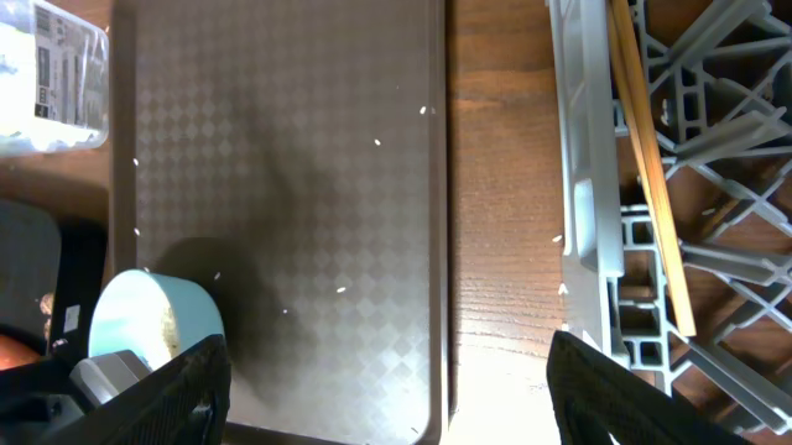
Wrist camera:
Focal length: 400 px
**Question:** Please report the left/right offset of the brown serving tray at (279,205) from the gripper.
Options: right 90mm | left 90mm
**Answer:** left 90mm

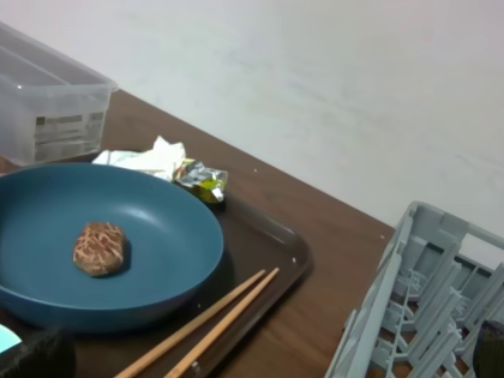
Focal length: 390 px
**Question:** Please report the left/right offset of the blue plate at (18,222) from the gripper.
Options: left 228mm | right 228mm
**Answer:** left 228mm

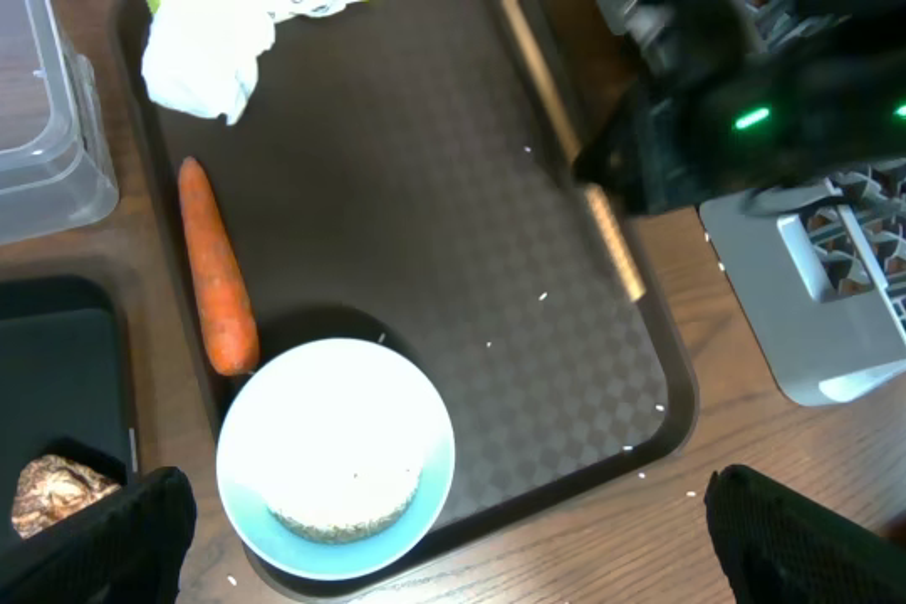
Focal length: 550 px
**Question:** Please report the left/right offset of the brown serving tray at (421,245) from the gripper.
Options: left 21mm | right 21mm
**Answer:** left 21mm

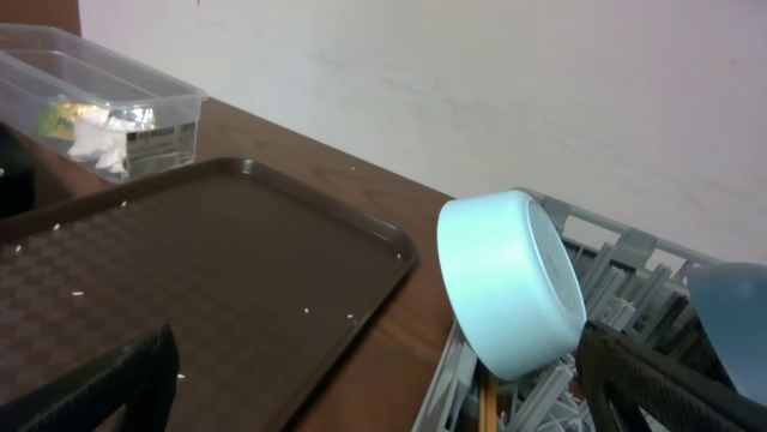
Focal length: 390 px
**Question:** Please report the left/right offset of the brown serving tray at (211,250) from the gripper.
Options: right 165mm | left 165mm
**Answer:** left 165mm

